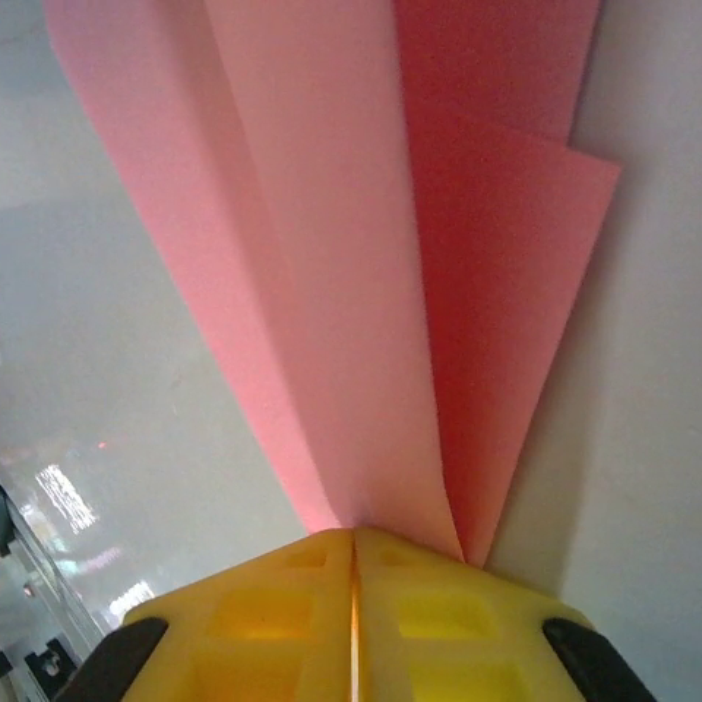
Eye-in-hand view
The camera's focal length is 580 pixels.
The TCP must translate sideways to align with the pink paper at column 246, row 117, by 1.5cm to the left.
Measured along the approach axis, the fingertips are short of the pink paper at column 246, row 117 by 1.0cm.
